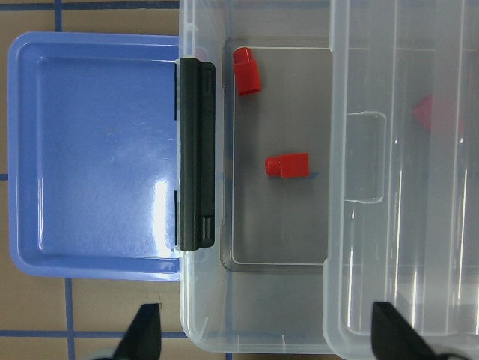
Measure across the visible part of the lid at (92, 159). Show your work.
Actual size ≈ 33.2 cm
Opposite edges: (92, 33), (93, 276)
Size in the image = sqrt((93 - 92)^2 + (276 - 33)^2) = 243 px
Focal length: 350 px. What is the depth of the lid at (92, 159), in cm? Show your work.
Depth = focal length * actual size / size in the image = 350 * 33.2 / 243 = 47.8 cm
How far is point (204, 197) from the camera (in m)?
0.33
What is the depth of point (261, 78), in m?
0.49
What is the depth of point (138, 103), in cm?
49.2
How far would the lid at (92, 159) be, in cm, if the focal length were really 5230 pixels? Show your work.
Depth = focal length * actual size / size in the image = 5230 * 33.2 / 243 = 714.6 cm
